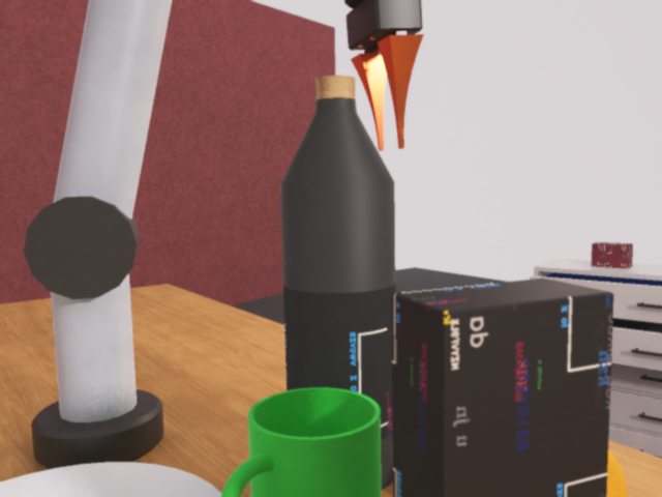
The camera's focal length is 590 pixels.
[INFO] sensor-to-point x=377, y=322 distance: 43.0 centimetres
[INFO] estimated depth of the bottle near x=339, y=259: 41.5 centimetres
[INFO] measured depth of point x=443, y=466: 22.3 centimetres
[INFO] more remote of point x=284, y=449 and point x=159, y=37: point x=159, y=37
